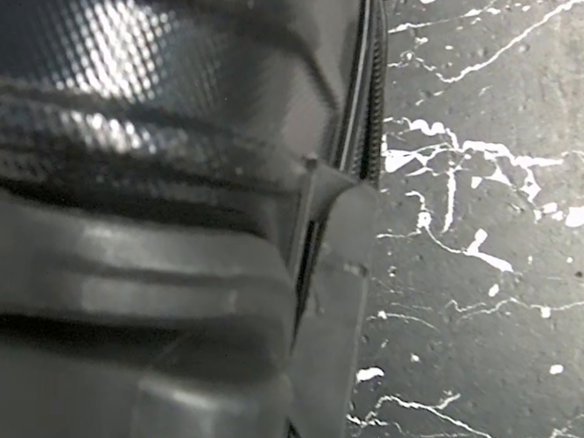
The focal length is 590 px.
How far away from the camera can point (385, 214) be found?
0.281 meters

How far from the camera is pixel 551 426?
27.6cm

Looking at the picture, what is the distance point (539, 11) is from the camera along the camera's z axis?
278 millimetres

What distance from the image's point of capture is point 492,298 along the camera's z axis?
27.8 centimetres

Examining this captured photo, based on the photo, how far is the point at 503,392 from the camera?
278 millimetres

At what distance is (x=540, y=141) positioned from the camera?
278 mm
